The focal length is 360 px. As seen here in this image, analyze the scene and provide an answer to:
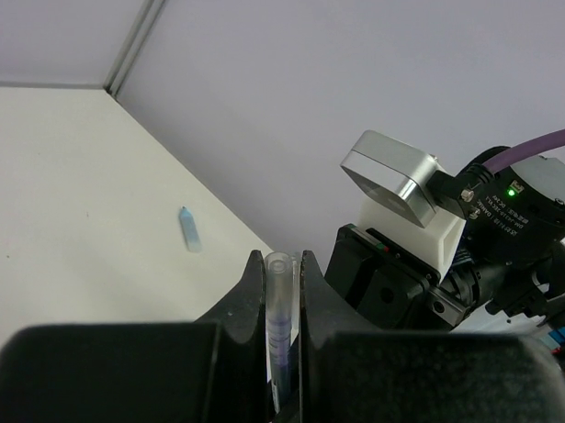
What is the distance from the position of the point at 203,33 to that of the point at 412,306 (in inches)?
29.60

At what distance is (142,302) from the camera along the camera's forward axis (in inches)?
18.77

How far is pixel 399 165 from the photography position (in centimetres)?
15.7

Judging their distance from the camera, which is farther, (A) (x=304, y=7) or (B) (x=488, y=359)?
(A) (x=304, y=7)

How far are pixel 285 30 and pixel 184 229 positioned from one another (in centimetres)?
42.8

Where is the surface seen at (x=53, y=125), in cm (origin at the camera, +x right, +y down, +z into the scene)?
(-38.7, -14.6, 61.0)

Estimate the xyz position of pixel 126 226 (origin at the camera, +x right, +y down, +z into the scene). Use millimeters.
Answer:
(-239, 23, 553)

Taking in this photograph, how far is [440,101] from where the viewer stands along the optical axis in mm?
646

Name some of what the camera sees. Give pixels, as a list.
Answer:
- clear cap (279, 286)

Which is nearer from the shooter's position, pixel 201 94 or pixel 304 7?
pixel 304 7

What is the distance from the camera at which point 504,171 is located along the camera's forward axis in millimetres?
192

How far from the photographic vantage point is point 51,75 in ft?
2.281

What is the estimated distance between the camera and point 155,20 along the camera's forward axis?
30.50 inches

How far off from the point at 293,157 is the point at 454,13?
38.5 cm

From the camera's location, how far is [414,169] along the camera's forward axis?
0.152 metres

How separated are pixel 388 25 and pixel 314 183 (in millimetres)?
326

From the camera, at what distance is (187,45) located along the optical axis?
0.771 m

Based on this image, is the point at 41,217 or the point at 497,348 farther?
the point at 41,217
